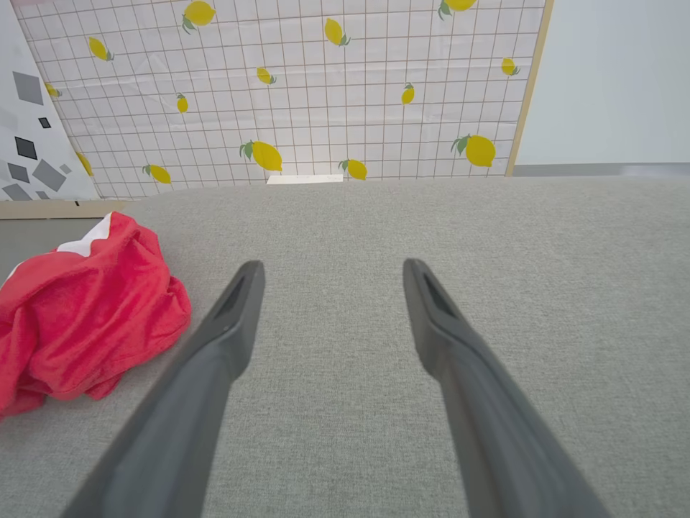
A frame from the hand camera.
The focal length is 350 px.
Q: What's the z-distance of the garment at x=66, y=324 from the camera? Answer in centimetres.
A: around 21.5cm
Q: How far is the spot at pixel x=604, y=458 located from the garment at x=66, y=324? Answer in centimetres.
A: around 34.2cm
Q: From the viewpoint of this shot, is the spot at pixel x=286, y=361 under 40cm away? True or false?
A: true
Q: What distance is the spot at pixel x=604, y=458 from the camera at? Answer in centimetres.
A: around 21.2cm
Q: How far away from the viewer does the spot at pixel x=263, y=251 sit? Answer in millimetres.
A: around 358mm
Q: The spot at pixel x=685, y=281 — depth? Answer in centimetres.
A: around 31.1cm
